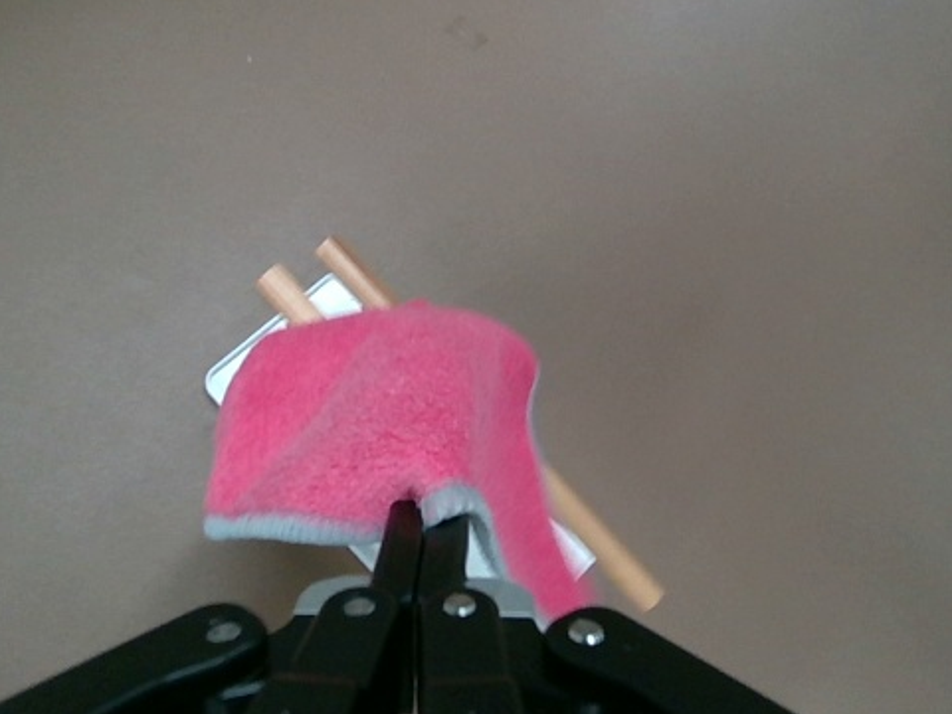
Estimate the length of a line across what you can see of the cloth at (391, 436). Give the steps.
True size ~ 9.2 cm
Edge pixels: (224, 397), (543, 473)
Apparent size = sqrt((543 - 224)**2 + (473 - 397)**2) = 328 px
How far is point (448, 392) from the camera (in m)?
0.181
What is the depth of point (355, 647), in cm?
10.6
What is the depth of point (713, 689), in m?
0.096
